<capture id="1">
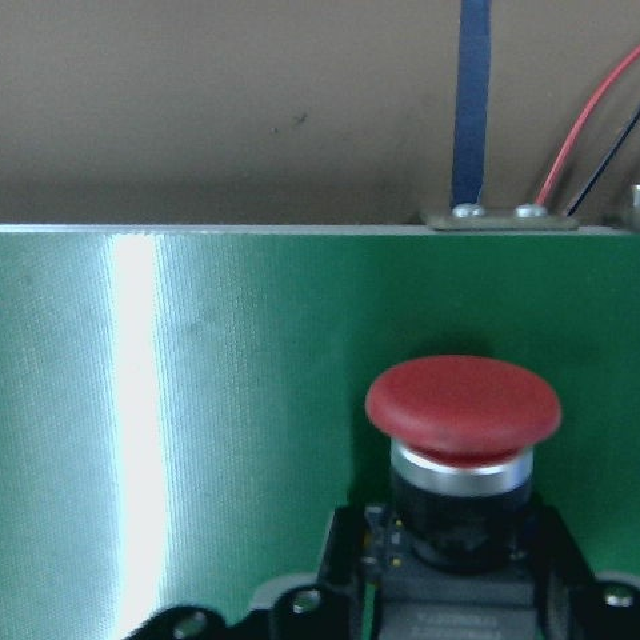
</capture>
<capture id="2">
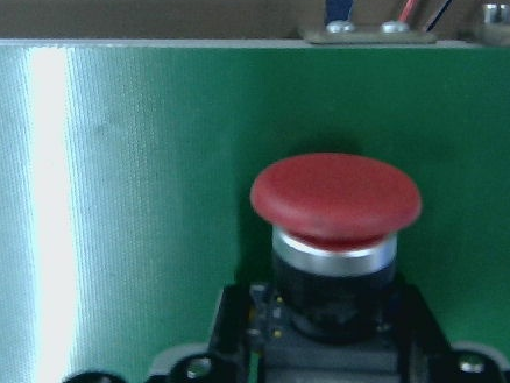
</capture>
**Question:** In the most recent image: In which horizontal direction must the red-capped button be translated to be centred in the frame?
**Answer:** Left.

